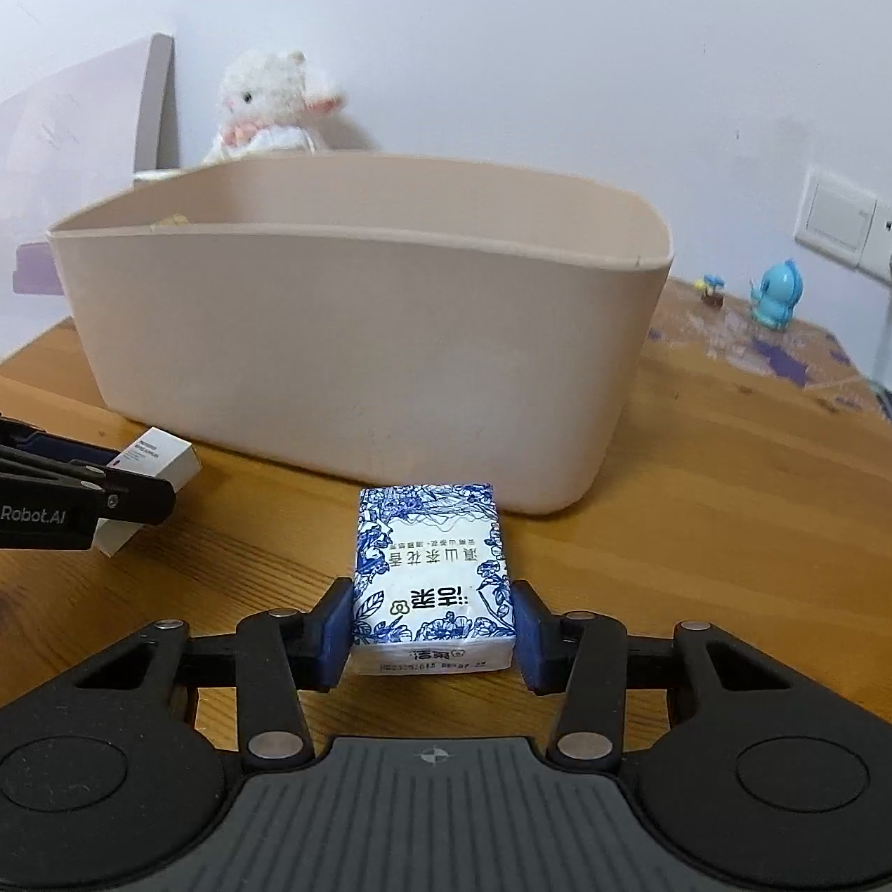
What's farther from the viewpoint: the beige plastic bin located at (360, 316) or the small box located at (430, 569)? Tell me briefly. It would be the beige plastic bin.
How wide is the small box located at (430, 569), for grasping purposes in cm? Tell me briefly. About 4.2 centimetres across.
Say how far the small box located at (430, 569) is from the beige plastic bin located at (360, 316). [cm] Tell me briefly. Around 8.4 centimetres, point to point.
